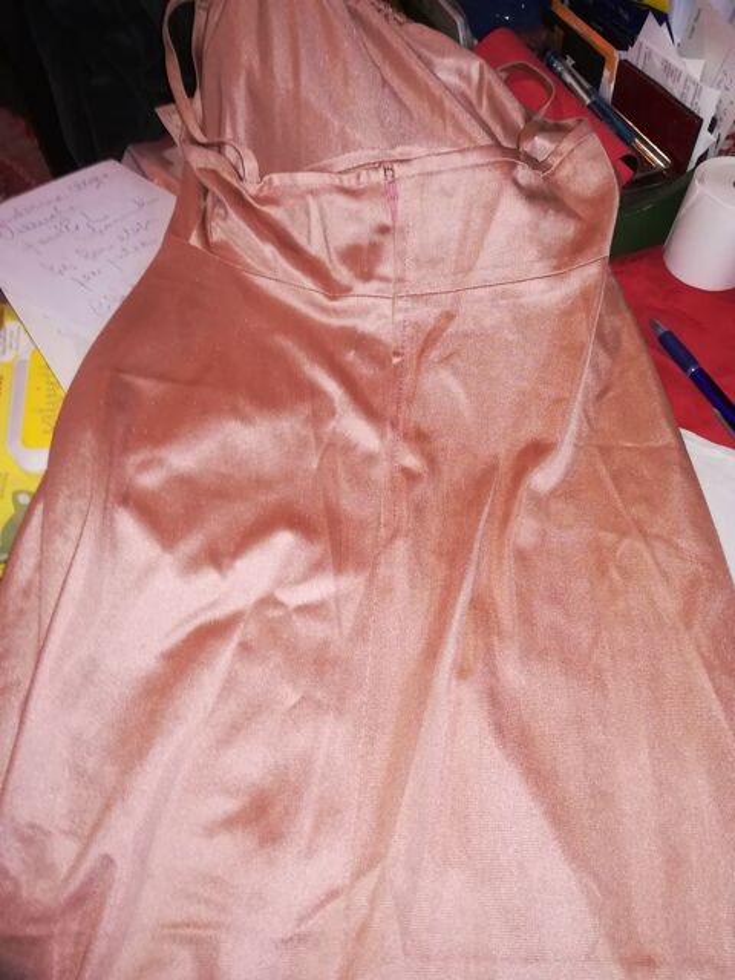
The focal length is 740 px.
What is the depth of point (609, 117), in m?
0.572
